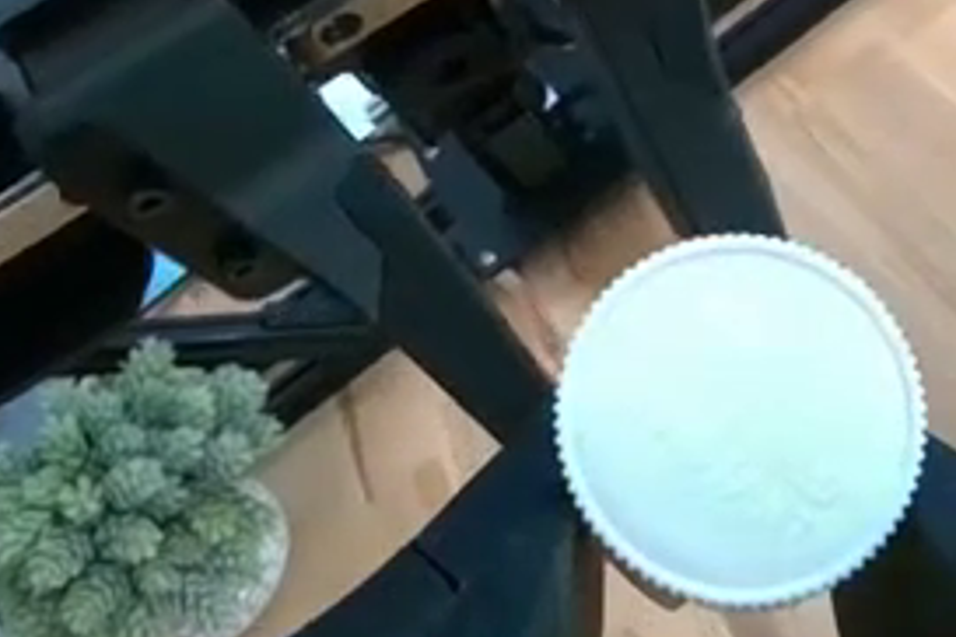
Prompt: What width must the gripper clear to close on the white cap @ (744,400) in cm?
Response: ~2.5cm

